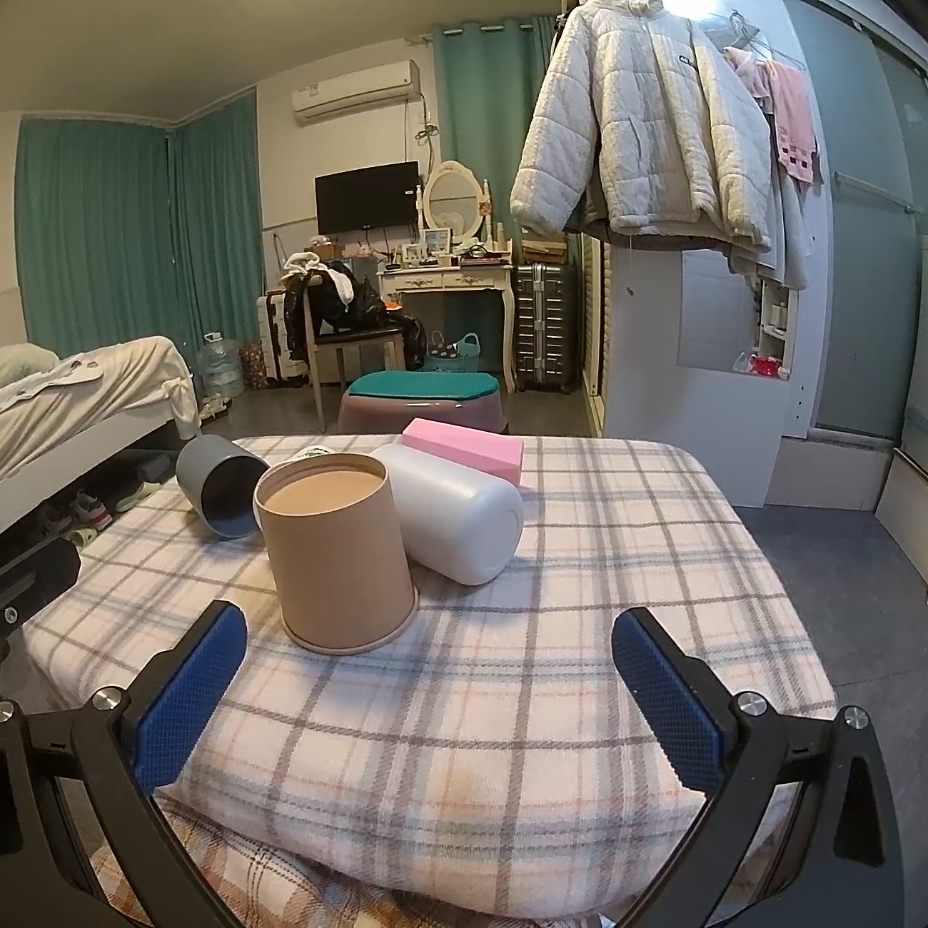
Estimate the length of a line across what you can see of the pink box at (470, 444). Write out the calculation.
True size: about 9.6 cm
Edge pixels: (412, 423), (521, 463)
Size in the image = sqrt((521 - 412)^2 + (463 - 423)^2) = 116 px
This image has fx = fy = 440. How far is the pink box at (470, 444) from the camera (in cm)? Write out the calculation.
Depth = focal length * true size / size in the image = 440 * 9.6 / 116 = 36.4 cm
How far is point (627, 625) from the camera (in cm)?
9.8
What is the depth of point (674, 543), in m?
0.288
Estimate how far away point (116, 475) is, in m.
1.652
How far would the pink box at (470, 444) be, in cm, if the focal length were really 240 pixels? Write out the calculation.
Depth = focal length * true size / size in the image = 240 * 9.6 / 116 = 19.9 cm
